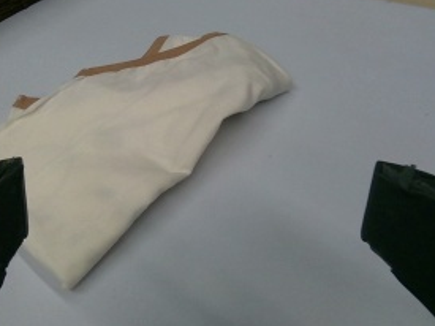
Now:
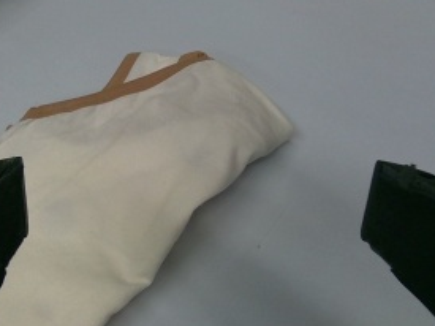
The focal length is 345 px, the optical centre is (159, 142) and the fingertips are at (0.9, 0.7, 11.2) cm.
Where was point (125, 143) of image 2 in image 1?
[163, 88]
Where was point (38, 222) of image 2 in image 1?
[93, 142]
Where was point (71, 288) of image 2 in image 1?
[127, 177]
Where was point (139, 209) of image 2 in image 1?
[177, 128]
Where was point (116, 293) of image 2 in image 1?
[164, 177]
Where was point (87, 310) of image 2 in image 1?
[143, 187]
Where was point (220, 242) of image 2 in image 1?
[240, 155]
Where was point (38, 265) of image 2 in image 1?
[97, 167]
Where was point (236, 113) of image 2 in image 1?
[249, 64]
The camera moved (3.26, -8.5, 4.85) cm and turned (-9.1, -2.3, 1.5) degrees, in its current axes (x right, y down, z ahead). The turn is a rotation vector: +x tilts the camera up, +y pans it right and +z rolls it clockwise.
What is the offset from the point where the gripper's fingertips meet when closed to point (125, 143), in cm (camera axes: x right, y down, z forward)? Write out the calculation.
Same point in image 1: (163, 88)
Lens distortion: small
Without the rotation = (163, 88) rotated by (9.1, 2.3, -1.5) degrees = (175, 30)
Shift in y = 30 − 143 = -113 px
Pixels from centre = 30 − 142 = -112 px
Depth = (focal length × move down − pixels from centre × move ahead) / shift = (345 × (-8.5) − (-112) × 4.85) / (-113) = (-2932.5 − (-543.2)) / (-113) = -2389.3 / (-113) = 21.1 cm
Right of the camera = (x − centre x) × depth / focal length = (125 − 159) × 21.1 / 345 = -2.1 cm
Down from the camera = (y − centre y) × depth / focal length = (143 − 142) × 21.1 / 345 = 0.1 cm
Offset = (right, down, depth) − fingertips = (-2.1, 0.1, 21.1) − (0.9, 0.7, 11.2) = (-3.0, -0.6, 9.9) cm
Is that point where the fingertips would close? no
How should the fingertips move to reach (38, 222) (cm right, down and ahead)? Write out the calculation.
Same point in image 1: (93, 142)
Lens distortion: small
Without the rotation = (93, 142) rotated by (9.1, 2.3, -1.5) degrees = (106, 88)
Shift in y = 88 − 222 = -134 px
Pixels from centre = 88 − 142 = -54 px
Depth = (focal length × move down − pixels from centre × move ahead) / shift = (345 × (-8.5) − (-54) × 4.85) / (-134) = (-2932.5 − (-261.9)) / (-134) = -2670.6 / (-134) = 19.9 cm
Right of the camera = (x − centre x) × depth / focal length = (38 − 159) × 19.9 / 345 = -7.0 cm
Down from the camera = (y − centre y) × depth / focal length = (222 − 142) × 19.9 / 345 = 4.6 cm
Offset = (right, down, depth) − fingertips = (-7.0, 4.6, 19.9) − (0.9, 0.7, 11.2) = (-7.9, 3.9, 8.7) cm
Is that point where the fingertips would close? no
